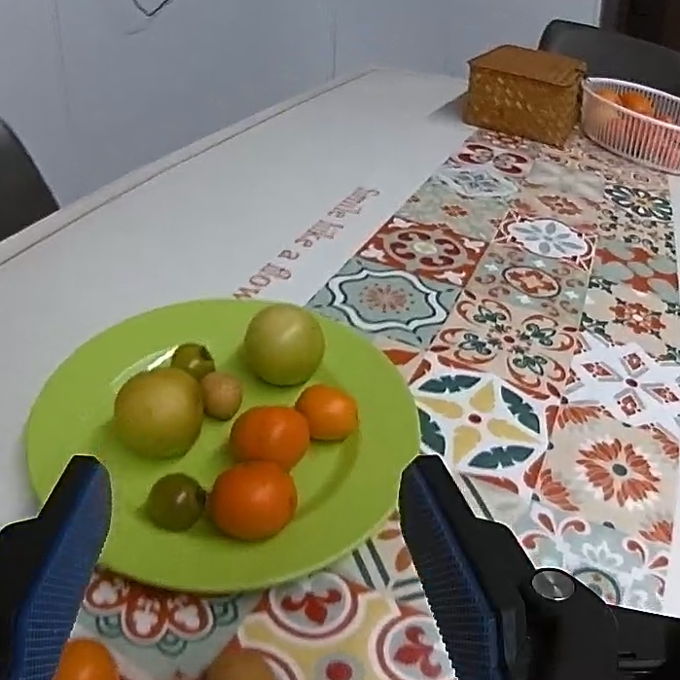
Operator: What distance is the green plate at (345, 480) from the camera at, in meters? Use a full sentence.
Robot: The green plate at (345, 480) lies at roughly 0.302m from the camera.
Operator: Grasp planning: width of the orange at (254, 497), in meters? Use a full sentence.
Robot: A gripper closing on the orange at (254, 497) needs an opening of about 0.040m.
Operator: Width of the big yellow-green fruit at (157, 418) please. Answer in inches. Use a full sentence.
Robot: In reality, the big yellow-green fruit at (157, 418) is 1.8in wide.
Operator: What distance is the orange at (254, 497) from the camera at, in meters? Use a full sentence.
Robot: Along the camera's viewing axis, the orange at (254, 497) is 0.263m out.
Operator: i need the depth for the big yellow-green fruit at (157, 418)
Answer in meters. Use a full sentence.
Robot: The distance from the camera to the big yellow-green fruit at (157, 418) is 0.300m.
